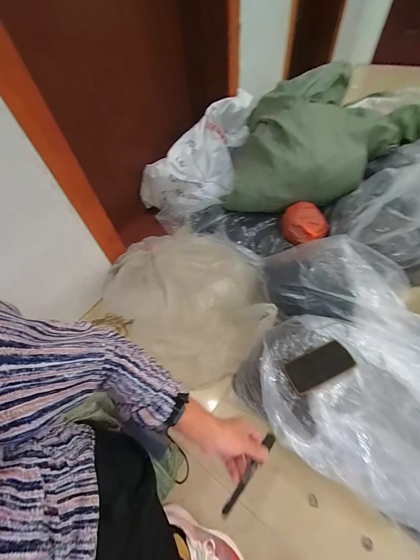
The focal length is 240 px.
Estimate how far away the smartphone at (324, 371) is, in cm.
56.9
